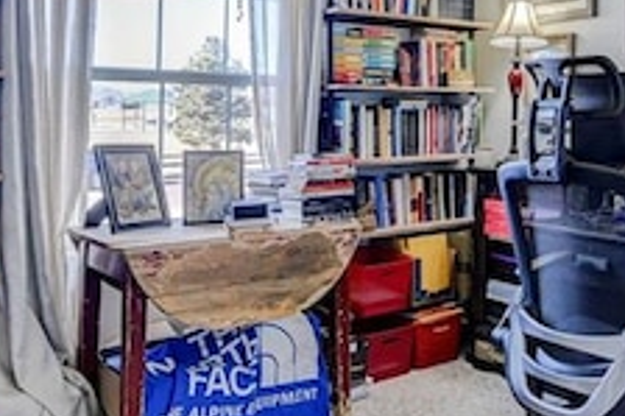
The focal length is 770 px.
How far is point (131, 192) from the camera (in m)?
2.73
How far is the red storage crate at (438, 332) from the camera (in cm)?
360.0
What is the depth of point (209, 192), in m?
2.89
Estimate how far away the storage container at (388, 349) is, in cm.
340.6
